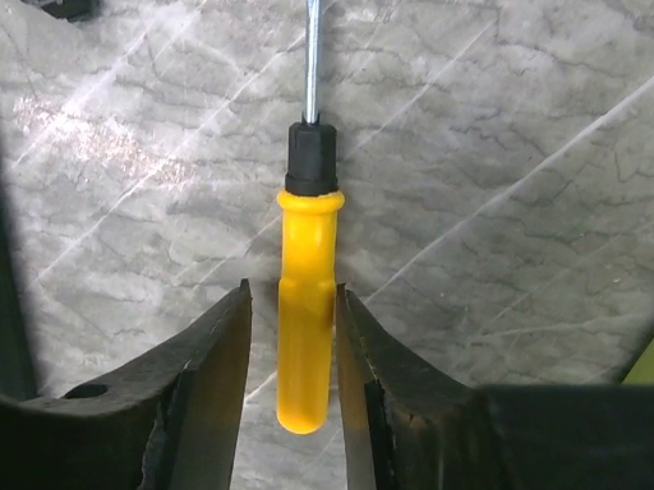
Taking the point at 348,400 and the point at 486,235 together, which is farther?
the point at 486,235

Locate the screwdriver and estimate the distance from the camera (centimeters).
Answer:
(307, 318), 14.8 centimeters

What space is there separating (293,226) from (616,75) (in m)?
0.101

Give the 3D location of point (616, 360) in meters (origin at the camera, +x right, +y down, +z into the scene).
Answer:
(0.099, 0.039, 0.174)

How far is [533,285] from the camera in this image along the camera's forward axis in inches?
6.47

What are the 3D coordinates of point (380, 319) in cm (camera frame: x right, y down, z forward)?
(1.7, 2.5, 16.7)

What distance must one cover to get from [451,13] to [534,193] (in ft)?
0.191

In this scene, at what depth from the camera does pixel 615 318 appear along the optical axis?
0.169m

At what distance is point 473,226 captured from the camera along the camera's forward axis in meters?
0.157

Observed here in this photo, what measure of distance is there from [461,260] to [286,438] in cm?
8.9

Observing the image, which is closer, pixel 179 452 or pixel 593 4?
pixel 179 452

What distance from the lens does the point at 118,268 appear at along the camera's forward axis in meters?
0.159

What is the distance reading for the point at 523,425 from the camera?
0.033 m

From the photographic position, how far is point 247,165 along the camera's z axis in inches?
5.88

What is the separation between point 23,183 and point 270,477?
13.4 centimetres

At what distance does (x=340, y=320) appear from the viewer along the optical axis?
0.454ft

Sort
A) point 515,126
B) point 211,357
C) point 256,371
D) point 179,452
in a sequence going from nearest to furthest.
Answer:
point 179,452 < point 211,357 < point 515,126 < point 256,371

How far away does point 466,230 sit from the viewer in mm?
158
